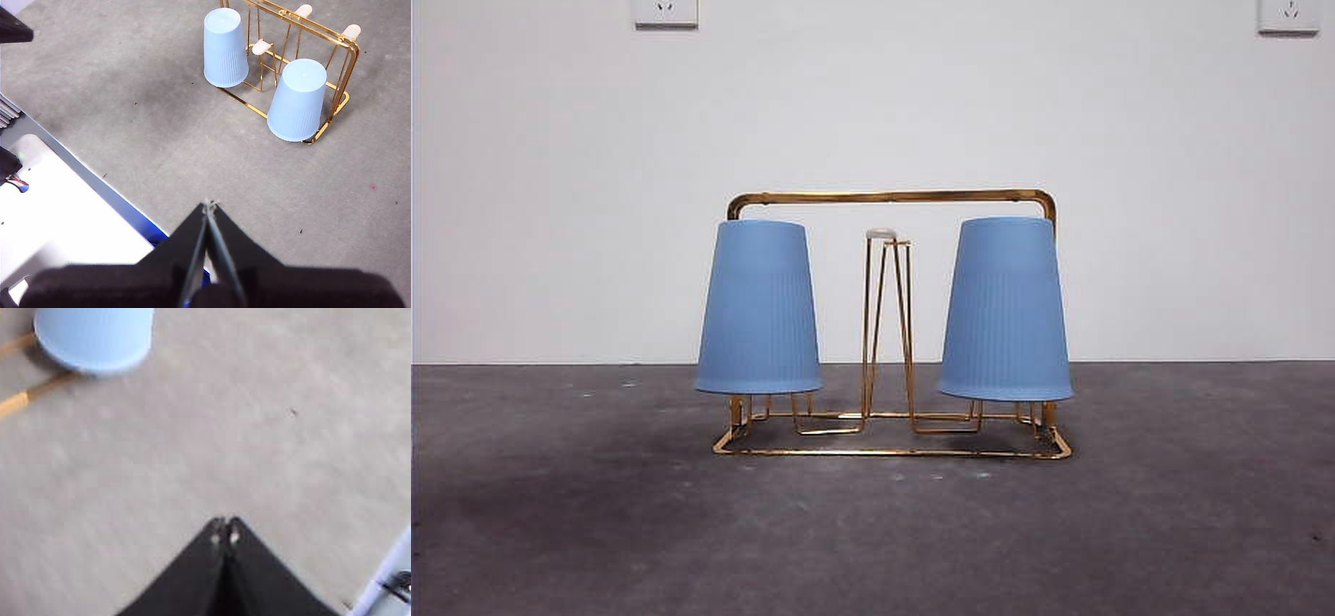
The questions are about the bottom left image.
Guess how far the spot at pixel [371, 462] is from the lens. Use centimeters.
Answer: approximately 51.5cm
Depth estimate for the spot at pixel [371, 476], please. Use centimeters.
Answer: approximately 50.7cm
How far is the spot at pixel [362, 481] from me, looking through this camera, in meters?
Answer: approximately 0.503m
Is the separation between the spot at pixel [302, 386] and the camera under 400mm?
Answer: no
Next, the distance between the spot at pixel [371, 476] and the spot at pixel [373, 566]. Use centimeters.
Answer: approximately 7.5cm
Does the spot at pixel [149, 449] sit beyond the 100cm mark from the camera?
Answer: no
